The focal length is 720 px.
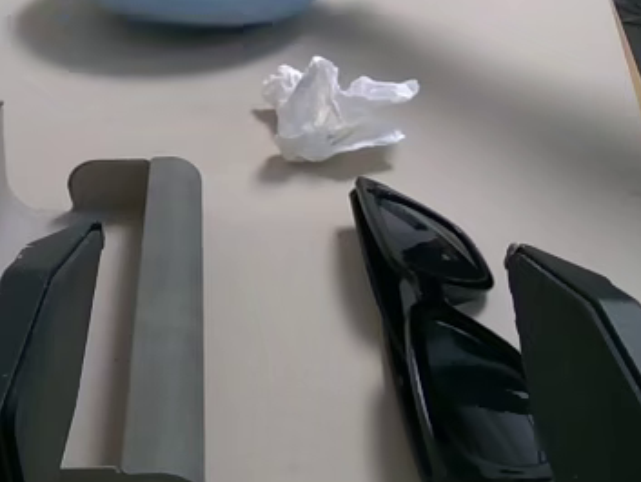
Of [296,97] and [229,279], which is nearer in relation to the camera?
[229,279]

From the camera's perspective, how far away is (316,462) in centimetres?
22.7

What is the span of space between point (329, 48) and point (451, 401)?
297mm

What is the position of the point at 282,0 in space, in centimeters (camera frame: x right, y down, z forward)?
(-2.4, -14.9, 44.1)

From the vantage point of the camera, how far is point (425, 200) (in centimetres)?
34.0

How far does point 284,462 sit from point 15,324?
153 millimetres

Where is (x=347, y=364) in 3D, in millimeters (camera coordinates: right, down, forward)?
(9, 44, 260)

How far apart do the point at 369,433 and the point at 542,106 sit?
10.00 inches

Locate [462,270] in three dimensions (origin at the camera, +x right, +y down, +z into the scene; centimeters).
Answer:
(5.4, 1.1, 28.6)

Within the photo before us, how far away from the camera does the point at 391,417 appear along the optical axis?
244 millimetres

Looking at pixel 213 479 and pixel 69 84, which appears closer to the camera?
pixel 213 479

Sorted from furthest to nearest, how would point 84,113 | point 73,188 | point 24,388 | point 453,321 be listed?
point 84,113 > point 73,188 > point 453,321 > point 24,388

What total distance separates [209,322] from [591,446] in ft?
0.617

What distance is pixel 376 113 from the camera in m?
0.352

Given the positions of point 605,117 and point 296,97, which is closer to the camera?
point 296,97

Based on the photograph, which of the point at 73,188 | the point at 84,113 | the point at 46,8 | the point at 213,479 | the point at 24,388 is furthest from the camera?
the point at 46,8

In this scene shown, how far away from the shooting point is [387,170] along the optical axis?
1.174 ft

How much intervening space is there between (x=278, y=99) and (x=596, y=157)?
0.167 meters

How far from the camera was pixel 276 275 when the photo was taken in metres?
0.293

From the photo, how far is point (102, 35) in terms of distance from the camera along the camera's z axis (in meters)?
0.460

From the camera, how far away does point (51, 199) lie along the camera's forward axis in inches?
12.56

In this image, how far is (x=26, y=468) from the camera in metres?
0.082

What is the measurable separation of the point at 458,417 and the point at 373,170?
16.1 centimetres
